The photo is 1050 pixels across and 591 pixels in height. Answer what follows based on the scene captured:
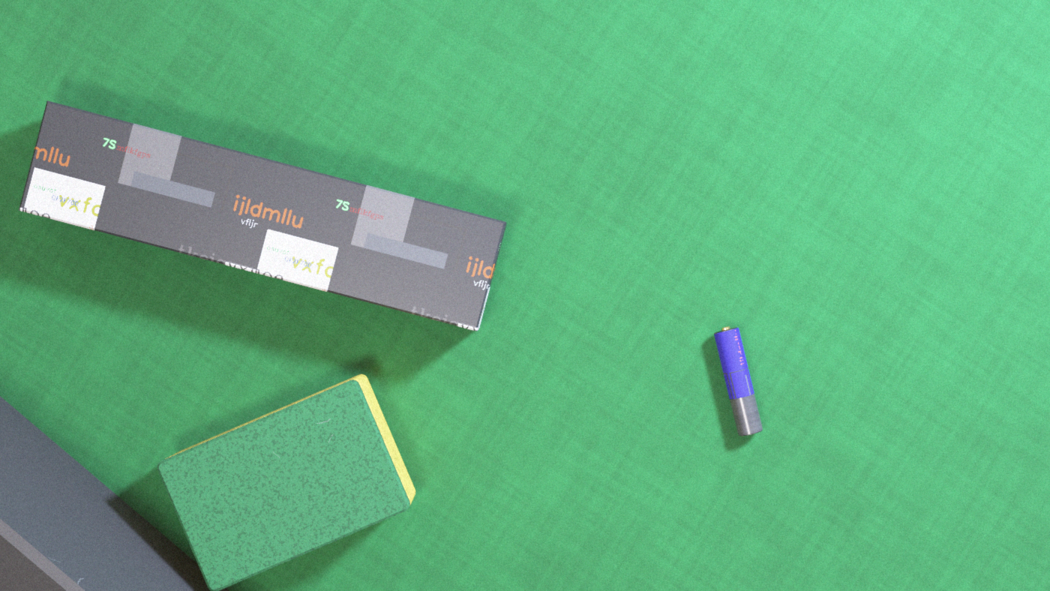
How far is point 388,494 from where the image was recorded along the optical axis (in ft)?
2.093

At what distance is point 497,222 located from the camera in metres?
0.641

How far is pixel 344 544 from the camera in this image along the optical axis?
2.223ft

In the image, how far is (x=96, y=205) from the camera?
64.1 cm

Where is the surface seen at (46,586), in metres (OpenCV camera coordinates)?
(-0.199, 0.121, 0.675)

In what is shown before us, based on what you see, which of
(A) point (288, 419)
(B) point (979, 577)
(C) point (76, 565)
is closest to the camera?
(C) point (76, 565)

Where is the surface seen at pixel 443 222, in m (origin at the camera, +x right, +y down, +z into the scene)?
(-0.032, -0.029, 0.641)

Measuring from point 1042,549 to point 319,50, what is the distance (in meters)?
0.367

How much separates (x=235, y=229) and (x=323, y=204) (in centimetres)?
3.6

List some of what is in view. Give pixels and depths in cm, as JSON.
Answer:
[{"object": "sponge", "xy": [287, 483], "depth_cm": 63.8}, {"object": "box", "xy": [262, 216], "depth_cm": 64.1}]

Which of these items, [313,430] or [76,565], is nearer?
[76,565]

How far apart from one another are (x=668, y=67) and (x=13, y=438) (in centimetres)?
30.5

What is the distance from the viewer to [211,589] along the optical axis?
639 mm

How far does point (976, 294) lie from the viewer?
0.676 m

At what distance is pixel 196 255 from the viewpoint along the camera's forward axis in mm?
641

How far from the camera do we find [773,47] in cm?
67.5

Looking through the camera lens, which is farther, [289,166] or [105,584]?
[289,166]

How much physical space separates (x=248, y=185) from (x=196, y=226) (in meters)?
0.026
